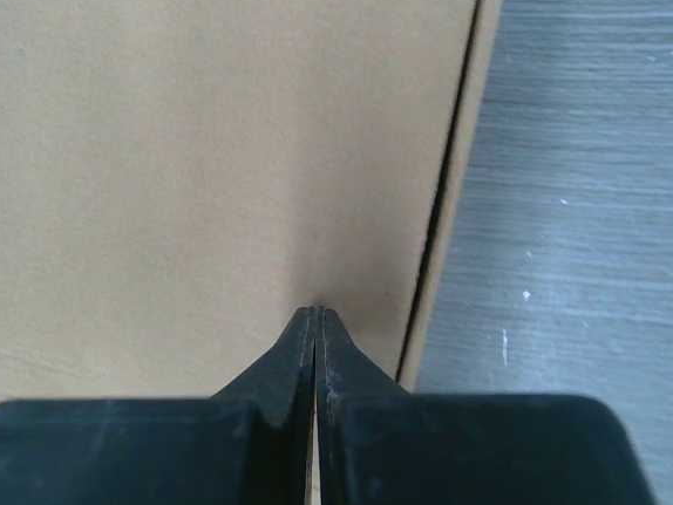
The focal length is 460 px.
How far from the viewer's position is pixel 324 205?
0.147m

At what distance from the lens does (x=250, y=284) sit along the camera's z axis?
6.07 inches

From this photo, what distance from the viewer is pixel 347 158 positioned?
14.4 cm

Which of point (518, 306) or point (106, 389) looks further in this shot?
point (518, 306)

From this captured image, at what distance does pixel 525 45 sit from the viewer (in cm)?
18.8

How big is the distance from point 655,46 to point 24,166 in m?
0.242

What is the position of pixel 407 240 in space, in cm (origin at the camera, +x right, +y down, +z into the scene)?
(2.2, -0.4, 14.4)

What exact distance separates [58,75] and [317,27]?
3.65 inches

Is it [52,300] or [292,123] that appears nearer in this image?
[292,123]

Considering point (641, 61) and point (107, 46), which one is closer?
point (107, 46)

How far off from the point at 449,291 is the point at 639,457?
10.6 centimetres

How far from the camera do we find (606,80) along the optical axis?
0.606ft

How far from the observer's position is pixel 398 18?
0.137m

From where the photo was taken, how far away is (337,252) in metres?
0.148

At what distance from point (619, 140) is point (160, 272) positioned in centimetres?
18.4

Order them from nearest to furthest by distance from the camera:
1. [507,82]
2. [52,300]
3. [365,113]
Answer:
[365,113] → [52,300] → [507,82]

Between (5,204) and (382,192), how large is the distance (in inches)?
5.49

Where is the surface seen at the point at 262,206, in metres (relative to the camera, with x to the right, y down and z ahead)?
(-0.024, -0.015, 0.151)

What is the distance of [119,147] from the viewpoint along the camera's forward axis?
15.6cm

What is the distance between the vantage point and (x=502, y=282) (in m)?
0.200

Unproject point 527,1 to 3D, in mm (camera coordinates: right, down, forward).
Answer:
(76, -100, 187)

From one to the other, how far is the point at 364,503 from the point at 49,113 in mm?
178

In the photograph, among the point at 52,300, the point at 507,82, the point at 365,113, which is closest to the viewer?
the point at 365,113
